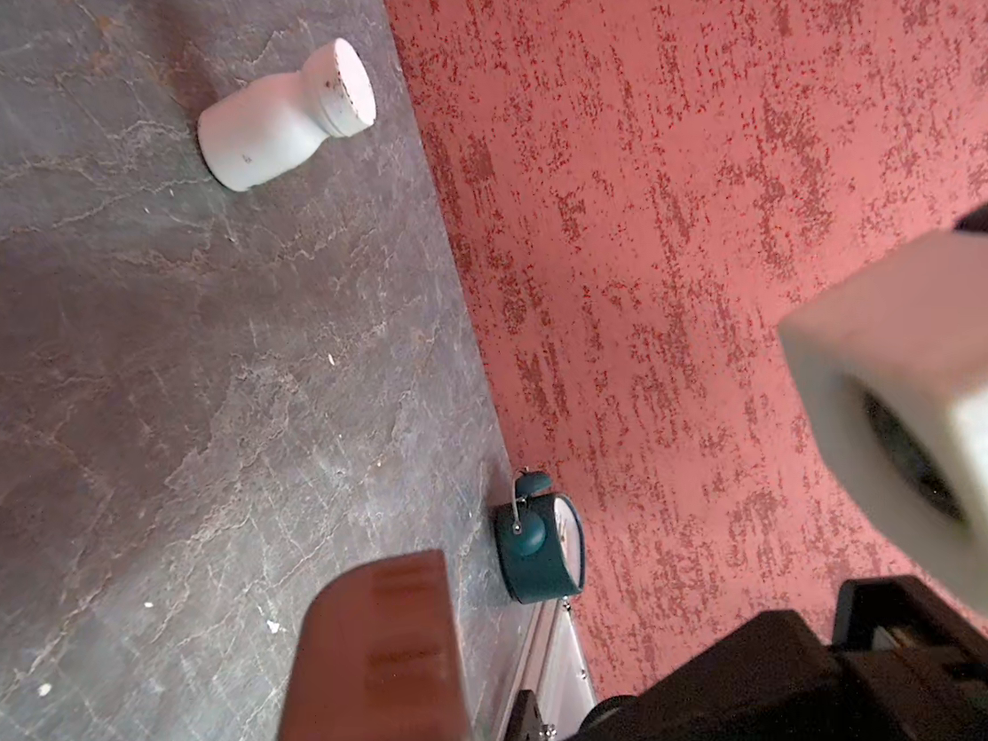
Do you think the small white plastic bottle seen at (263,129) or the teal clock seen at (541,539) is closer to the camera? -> the small white plastic bottle
